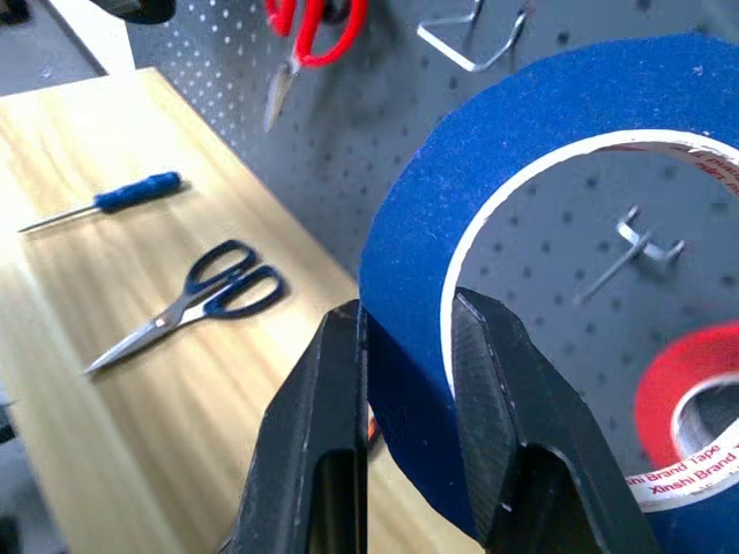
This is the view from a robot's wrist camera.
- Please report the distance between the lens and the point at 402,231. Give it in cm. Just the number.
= 9.9
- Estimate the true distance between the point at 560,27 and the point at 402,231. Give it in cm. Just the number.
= 19.1
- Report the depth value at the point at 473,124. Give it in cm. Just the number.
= 10.0
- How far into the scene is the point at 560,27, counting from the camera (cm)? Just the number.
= 22.4
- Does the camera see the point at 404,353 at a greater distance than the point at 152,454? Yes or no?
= no
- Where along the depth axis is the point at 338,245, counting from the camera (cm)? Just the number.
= 48.1
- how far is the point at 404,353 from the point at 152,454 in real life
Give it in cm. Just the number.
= 30.0
